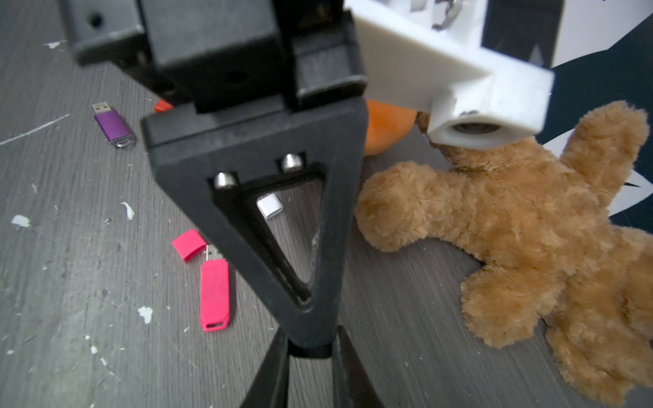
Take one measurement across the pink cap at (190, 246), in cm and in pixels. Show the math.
Actual size ≈ 1.8 cm
Edge pixels: (182, 234), (196, 254)
Size in the image = sqrt((196 - 182)^2 + (254 - 234)^2) = 24 px
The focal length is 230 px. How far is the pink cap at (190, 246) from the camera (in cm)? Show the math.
Distance = focal length * actual size / size in the image = 230 * 1.8 / 24 = 17.2 cm
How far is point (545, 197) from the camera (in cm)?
18.6
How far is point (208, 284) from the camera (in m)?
0.158
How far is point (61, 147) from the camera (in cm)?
18.9
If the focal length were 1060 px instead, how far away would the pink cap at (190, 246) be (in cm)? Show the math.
Distance = focal length * actual size / size in the image = 1060 * 1.8 / 24 = 79.5 cm
